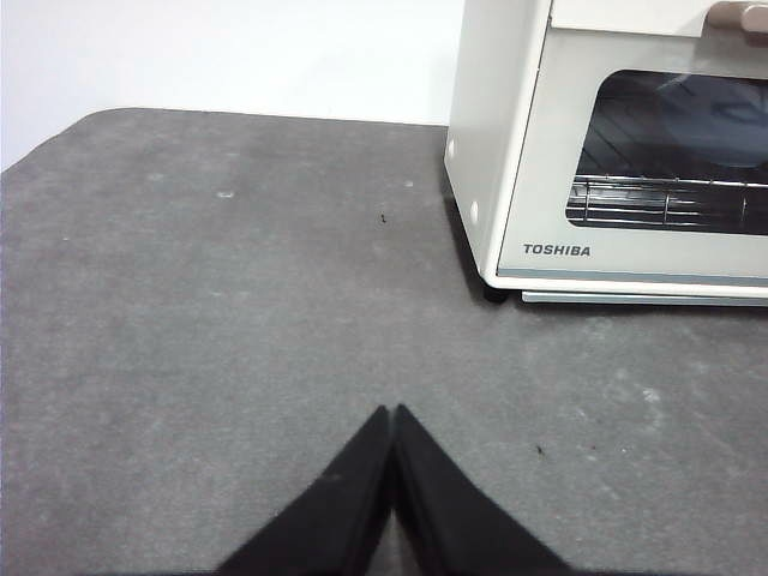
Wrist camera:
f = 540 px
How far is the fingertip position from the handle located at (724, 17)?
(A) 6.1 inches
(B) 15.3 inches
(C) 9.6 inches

C

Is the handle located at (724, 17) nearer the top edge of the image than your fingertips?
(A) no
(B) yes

B

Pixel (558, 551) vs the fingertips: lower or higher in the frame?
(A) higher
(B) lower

B

